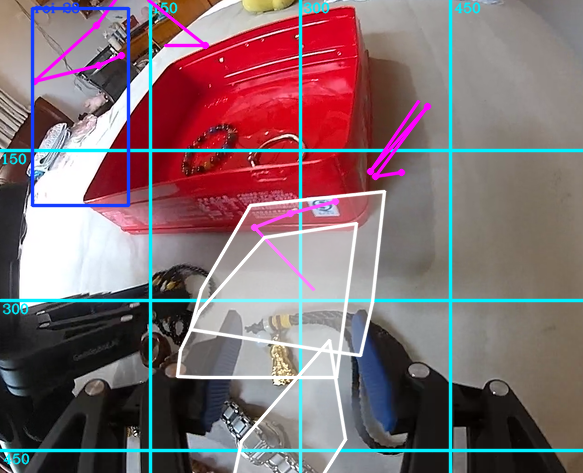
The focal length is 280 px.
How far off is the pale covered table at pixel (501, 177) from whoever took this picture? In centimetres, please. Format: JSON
{"value_cm": 15.5}
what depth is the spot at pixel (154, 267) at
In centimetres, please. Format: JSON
{"value_cm": 22.9}
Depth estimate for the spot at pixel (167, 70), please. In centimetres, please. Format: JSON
{"value_cm": 30.0}
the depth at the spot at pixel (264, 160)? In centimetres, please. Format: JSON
{"value_cm": 23.6}
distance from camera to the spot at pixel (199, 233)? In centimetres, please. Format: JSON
{"value_cm": 22.5}
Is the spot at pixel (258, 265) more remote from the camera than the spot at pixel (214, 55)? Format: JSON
{"value": false}
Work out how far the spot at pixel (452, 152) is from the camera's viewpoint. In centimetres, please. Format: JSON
{"value_cm": 17.7}
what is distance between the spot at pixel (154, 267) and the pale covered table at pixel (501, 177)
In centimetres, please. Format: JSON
{"value_cm": 28.8}
